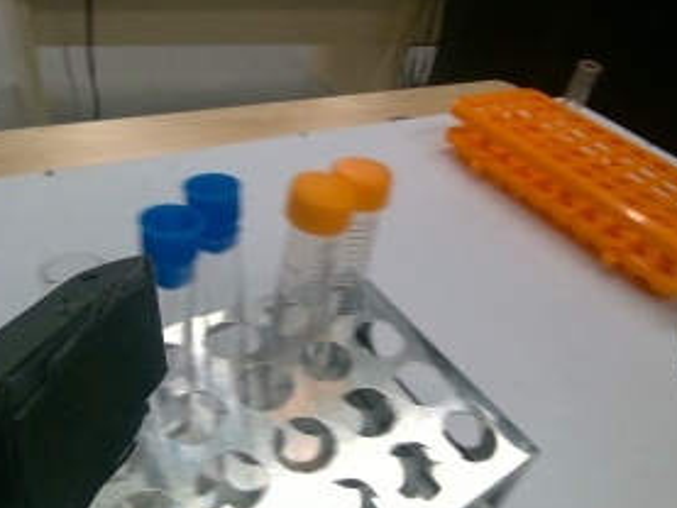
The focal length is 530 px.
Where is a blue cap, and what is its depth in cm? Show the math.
Location: (169, 223)
Edge pixels: (172, 206), (172, 286)
Span in pixels = 286 - 206 = 80 px
Real span ~ 2.1 cm
Depth = focal length * real span / span in pixels = 530 * 2.1 / 80 = 13.9 cm
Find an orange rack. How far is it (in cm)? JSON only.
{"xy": [639, 208], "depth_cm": 37.4}
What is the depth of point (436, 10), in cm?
183.8
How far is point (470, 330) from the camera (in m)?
0.317
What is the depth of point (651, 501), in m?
0.250
